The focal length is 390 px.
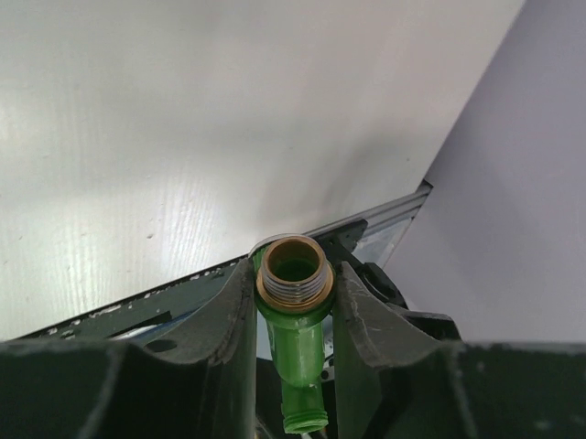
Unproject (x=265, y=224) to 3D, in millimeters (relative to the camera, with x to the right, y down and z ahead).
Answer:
(-31, 6, 444)

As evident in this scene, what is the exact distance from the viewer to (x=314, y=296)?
0.409ft

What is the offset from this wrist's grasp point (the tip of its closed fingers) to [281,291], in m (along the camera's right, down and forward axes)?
(-0.006, 0.004, -0.029)

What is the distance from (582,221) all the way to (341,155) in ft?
1.37

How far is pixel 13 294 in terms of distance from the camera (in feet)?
0.91

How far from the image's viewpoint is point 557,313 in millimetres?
650

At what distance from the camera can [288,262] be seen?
13.3cm

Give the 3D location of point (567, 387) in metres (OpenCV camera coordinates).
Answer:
(0.022, 0.014, 0.031)

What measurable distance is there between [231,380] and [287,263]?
0.211 feet

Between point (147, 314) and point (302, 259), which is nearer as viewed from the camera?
point (302, 259)

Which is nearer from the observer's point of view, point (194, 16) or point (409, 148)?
point (194, 16)

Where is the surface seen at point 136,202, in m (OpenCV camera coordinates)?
(-0.118, -0.013, 0.301)

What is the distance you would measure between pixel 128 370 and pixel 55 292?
0.32 m

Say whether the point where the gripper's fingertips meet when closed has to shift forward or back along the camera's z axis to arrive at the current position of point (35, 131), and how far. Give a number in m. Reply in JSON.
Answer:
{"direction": "forward", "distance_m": 0.072}

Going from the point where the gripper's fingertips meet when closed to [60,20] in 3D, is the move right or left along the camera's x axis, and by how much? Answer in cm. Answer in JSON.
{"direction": "left", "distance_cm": 11.7}

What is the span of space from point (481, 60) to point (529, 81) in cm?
10.3

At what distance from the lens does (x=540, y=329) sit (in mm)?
677

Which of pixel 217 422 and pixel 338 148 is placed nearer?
pixel 217 422

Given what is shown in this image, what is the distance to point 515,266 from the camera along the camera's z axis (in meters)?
0.68

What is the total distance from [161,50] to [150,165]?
84 mm

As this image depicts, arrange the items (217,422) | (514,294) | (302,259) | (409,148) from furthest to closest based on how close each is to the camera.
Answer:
(514,294) > (409,148) > (302,259) > (217,422)

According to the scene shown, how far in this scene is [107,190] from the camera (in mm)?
277

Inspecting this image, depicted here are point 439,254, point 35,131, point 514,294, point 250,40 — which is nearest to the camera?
point 35,131

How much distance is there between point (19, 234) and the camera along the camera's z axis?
0.25 metres

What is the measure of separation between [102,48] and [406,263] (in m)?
0.74

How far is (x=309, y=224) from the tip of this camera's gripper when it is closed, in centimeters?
36.7

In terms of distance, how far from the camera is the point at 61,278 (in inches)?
11.78
